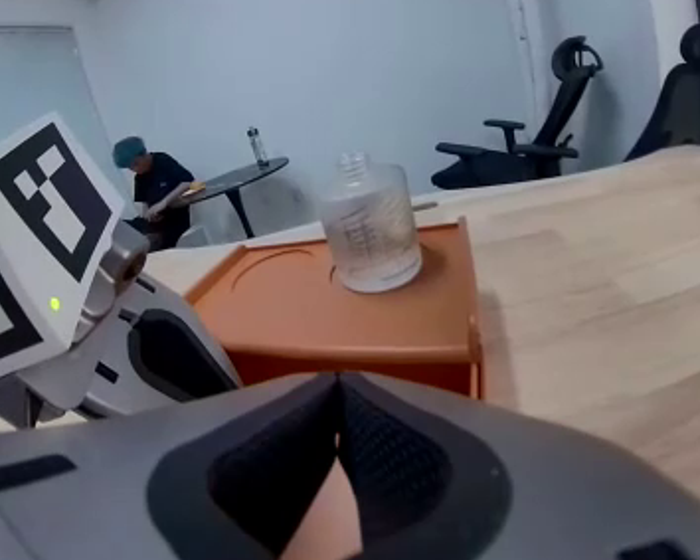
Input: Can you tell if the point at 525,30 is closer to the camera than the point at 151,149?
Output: Yes
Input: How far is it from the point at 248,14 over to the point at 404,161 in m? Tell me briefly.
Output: 1.47 metres or so.
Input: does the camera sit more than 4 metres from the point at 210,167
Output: No
